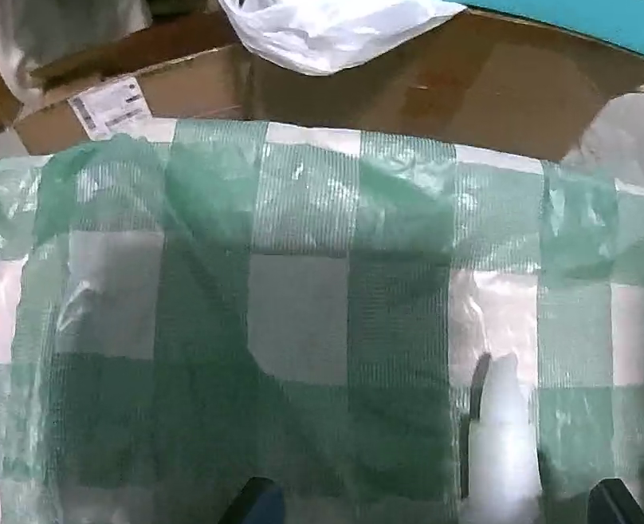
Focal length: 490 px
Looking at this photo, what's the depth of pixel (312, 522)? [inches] Approx. 4.5 inches
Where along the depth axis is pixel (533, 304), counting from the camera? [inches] Approx. 5.6 inches
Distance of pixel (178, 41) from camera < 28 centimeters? No
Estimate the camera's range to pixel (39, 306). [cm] Approx. 12.9 centimeters
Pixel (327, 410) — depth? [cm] Approx. 12.7 centimeters
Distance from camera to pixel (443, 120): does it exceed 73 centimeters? No
